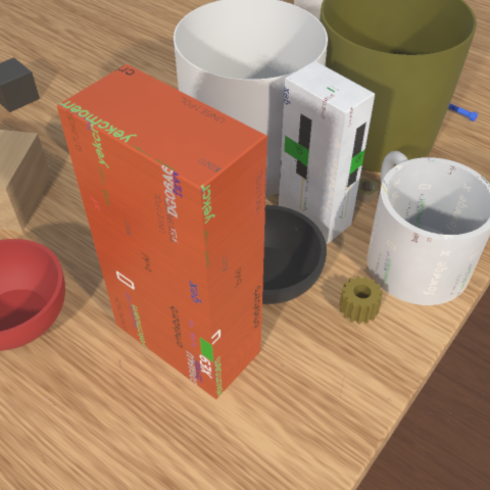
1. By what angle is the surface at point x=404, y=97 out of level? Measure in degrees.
87°.
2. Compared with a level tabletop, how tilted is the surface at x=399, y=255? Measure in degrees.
90°.
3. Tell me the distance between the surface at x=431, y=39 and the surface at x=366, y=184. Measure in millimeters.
158 millimetres.
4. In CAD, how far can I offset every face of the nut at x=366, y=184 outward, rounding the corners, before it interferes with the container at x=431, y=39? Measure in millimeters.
21 millimetres.
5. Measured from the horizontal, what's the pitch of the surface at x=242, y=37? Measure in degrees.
90°.
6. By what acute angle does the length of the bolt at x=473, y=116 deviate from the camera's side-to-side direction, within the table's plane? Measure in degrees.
41°.
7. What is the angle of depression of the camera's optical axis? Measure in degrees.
49°.
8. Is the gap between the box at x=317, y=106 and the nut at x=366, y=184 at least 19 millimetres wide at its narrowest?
Yes.
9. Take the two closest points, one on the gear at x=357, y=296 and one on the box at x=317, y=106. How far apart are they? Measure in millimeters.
53 millimetres.
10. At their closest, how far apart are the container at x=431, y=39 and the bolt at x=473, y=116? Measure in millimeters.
27 millimetres.
